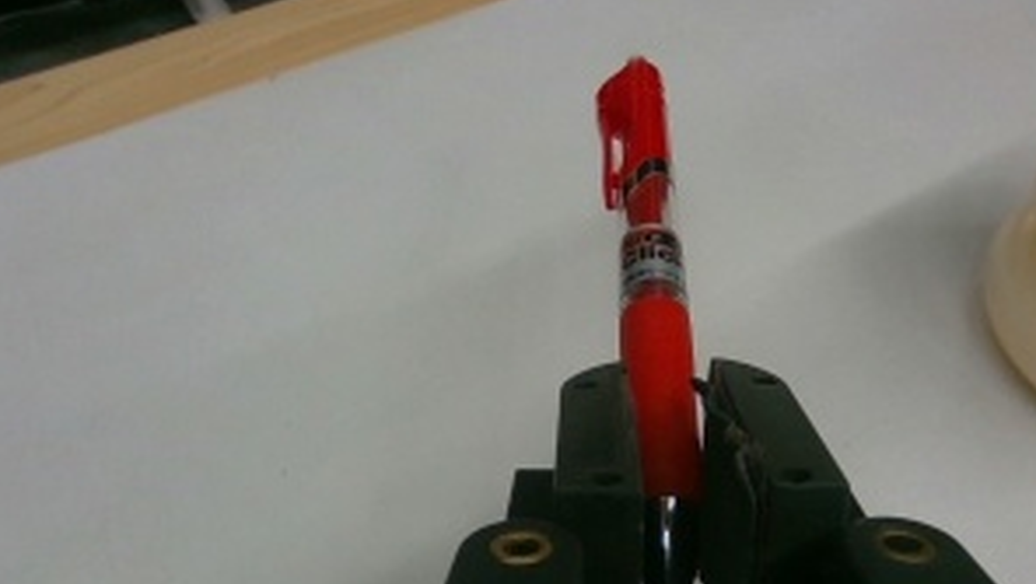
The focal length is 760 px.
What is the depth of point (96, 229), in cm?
26.0
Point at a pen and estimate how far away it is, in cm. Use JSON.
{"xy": [673, 407], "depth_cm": 10.8}
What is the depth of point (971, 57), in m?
0.324
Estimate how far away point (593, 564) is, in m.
0.079
